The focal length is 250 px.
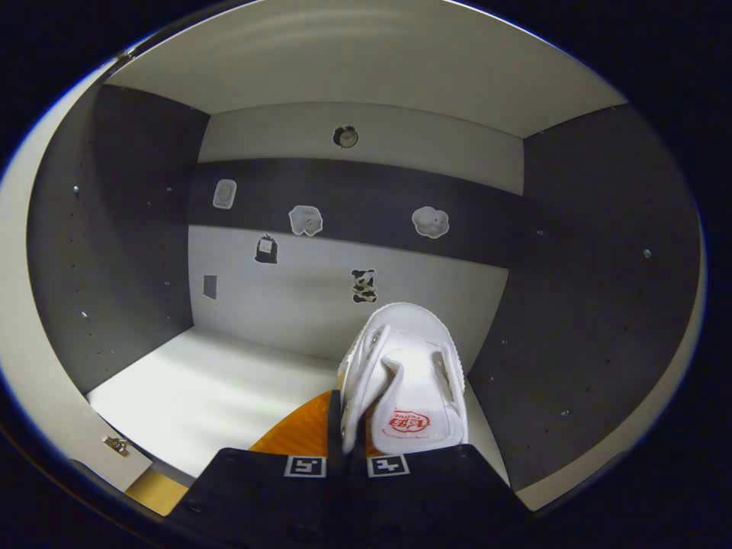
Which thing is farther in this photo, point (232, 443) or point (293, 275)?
point (293, 275)

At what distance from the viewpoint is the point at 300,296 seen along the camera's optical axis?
0.33 metres

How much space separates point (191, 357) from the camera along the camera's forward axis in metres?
0.27

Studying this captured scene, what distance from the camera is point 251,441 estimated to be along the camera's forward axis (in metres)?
0.17

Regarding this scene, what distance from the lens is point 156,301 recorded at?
0.26 meters

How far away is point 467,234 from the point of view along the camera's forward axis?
0.979 ft

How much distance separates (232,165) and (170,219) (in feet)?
0.43

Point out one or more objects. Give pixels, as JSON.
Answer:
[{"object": "white shoe", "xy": [406, 377]}]

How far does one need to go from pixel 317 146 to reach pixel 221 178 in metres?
0.15

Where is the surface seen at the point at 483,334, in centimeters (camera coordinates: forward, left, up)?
(33.0, -18.2, -10.1)

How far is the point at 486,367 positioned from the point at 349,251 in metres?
0.27

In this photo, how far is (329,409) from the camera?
0.10 meters

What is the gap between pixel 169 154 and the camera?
0.21 m

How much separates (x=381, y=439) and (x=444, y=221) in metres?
0.28

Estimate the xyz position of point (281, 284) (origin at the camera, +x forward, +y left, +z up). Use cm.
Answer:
(32.9, 11.9, -1.6)

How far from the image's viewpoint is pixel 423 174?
0.28 meters

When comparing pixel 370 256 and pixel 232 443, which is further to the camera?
pixel 370 256

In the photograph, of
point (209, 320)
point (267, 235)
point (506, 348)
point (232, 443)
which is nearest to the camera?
point (232, 443)
